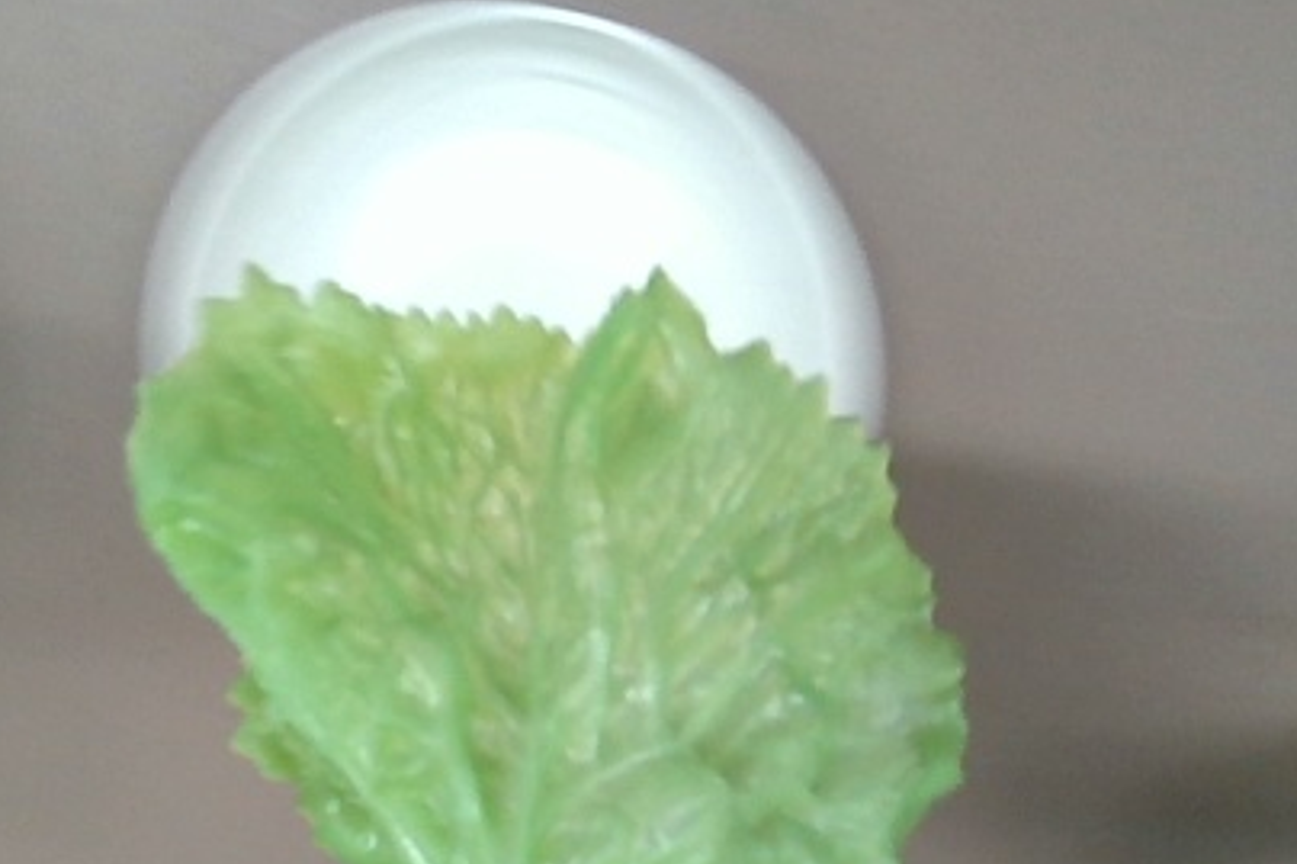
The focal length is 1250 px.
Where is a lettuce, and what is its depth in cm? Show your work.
Pixel: (598, 679)
Opposite edges: (314, 828), (942, 633)
Apparent span = √((942 − 314)² + (828 − 633)²) = 658 px
Real span ≈ 7.4 cm
Distance from the camera = focal length × real span / apparent span = 1250 × 7.4 / 658 = 14.1 cm
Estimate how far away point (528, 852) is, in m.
0.127
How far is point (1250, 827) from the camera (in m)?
0.392
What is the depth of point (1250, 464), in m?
0.359
